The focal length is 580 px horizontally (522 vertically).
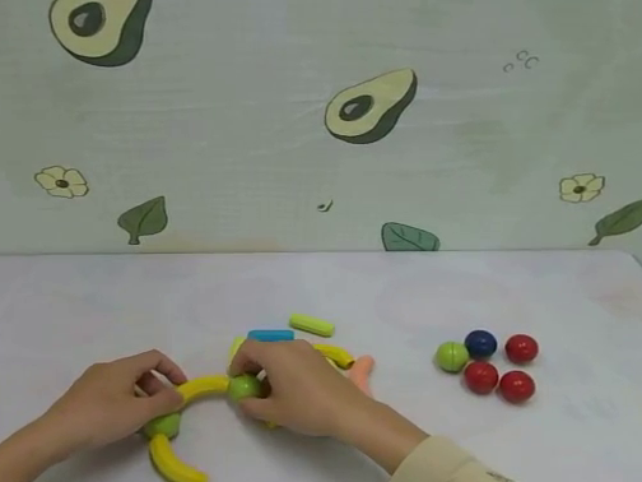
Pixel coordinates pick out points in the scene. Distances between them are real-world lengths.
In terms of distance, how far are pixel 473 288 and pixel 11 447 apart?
1.816ft

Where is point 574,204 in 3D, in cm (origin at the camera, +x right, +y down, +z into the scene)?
(32.6, -5.2, 76.7)

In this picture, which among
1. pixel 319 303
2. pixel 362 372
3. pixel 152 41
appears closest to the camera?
pixel 152 41

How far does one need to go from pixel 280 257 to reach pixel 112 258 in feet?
0.744

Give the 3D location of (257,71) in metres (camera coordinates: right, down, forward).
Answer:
(-0.062, -0.184, 0.574)

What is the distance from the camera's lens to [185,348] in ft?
2.031

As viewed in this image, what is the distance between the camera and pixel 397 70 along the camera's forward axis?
0.593 metres

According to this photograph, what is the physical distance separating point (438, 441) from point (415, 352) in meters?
0.223

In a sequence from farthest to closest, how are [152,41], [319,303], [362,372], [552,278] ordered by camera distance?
[552,278] > [319,303] > [362,372] > [152,41]

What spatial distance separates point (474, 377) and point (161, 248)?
1.400 ft

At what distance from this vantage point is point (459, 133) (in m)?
0.662

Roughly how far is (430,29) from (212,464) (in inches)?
19.42

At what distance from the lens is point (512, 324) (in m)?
0.700

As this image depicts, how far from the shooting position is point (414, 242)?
78.9 cm

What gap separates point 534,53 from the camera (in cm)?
60.1

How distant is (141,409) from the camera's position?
49.8cm

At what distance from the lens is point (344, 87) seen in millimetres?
598

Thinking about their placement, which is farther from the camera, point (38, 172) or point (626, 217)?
point (626, 217)

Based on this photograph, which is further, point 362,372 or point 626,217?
point 626,217

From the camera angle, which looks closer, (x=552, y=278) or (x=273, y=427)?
(x=273, y=427)

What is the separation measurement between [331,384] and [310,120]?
1.015 feet

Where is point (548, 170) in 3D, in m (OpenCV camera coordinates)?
(0.275, -0.094, 0.722)

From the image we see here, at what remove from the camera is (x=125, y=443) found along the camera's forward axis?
52.9cm
